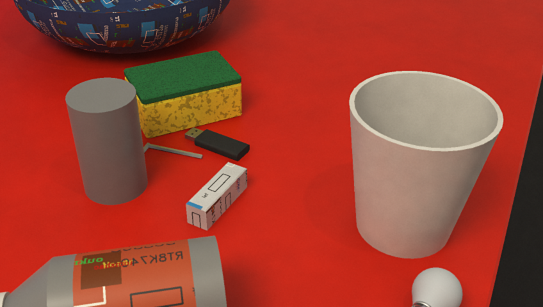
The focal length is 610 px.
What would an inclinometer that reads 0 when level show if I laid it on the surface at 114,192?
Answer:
90°
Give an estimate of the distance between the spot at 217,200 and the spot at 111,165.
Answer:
0.08 m
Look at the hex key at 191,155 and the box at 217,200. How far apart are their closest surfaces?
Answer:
0.03 m
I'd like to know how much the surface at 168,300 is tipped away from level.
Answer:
45°
